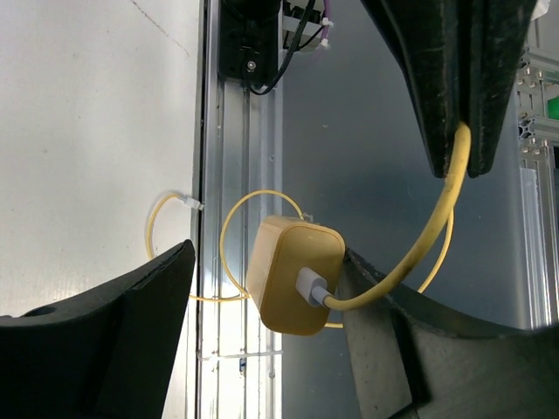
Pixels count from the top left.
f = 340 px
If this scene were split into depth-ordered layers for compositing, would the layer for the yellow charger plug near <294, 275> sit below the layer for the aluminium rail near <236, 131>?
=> no
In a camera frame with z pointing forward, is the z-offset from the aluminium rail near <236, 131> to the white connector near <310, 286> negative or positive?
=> negative
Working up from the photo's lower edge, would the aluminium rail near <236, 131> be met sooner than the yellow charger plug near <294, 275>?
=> no
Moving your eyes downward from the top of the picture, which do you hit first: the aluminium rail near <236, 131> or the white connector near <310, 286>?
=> the aluminium rail
